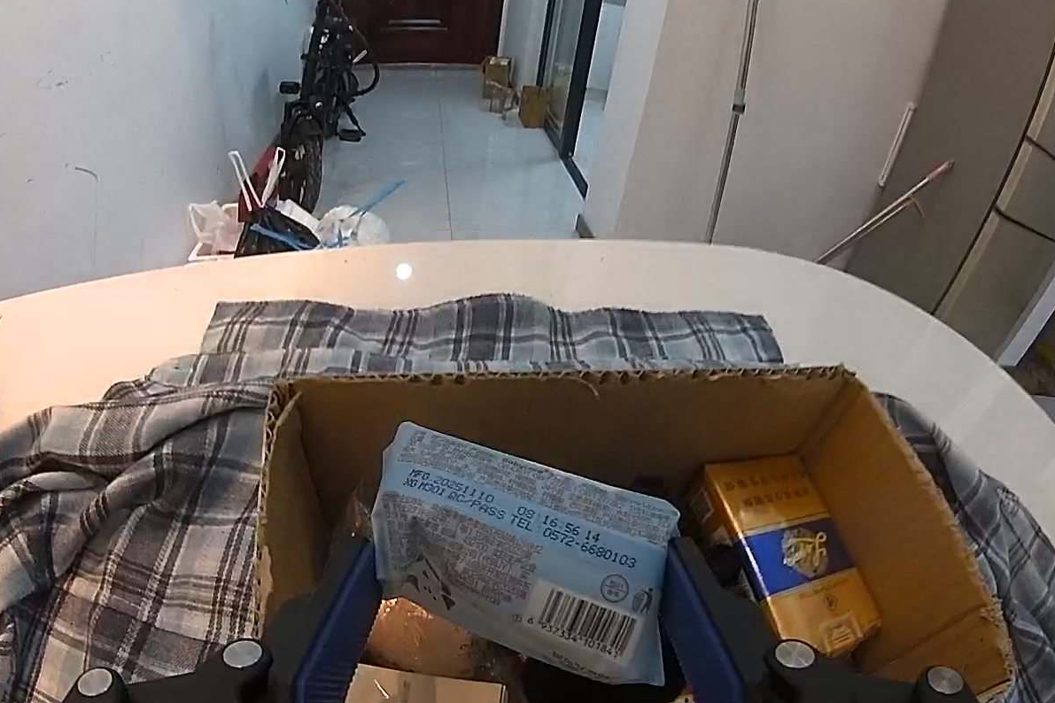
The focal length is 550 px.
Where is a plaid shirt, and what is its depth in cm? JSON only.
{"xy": [96, 536], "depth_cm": 18.4}
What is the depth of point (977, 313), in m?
1.27
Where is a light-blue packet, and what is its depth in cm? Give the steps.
Location: (548, 564)
Endpoints: (500, 644), (553, 469)
Apparent size = √((553 - 500)² + (644 - 469)²) = 183 px
Actual size ≈ 3.9 cm
Distance = focal length · actual size / apparent size = 550 · 3.9 / 183 = 11.7 cm
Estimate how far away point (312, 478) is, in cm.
16.4
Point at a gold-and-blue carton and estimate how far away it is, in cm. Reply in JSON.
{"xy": [760, 512], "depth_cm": 18.9}
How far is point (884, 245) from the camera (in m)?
1.49
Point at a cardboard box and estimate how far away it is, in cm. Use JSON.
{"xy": [608, 428], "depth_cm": 17.4}
